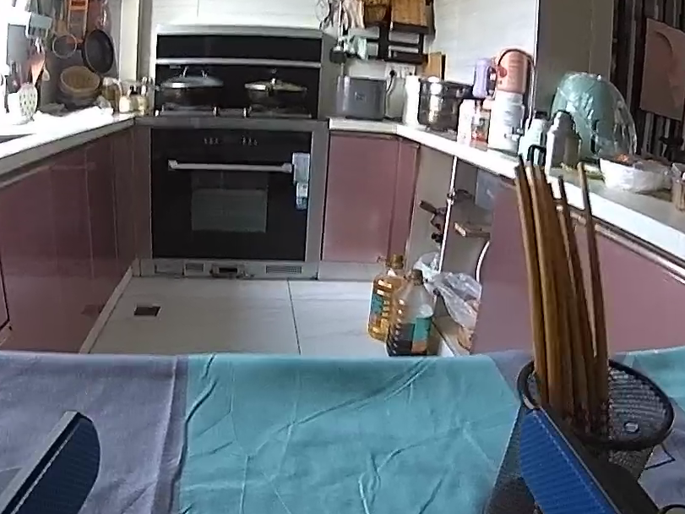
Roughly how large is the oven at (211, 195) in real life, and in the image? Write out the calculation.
True span ≈ 82.8 cm
Endpoints: (150, 193), (324, 200)
Span in pixels = √((324 − 150)² + (200 − 193)²) = 174 px
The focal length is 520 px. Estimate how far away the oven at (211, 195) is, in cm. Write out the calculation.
Depth = focal length × true span / span in pixels = 520 × 82.8 / 174 = 247.4 cm
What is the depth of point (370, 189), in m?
2.48
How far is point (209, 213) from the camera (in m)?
2.44
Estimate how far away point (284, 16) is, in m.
2.66
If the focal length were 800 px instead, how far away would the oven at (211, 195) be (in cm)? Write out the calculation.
Depth = focal length × true span / span in pixels = 800 × 82.8 / 174 = 380.7 cm
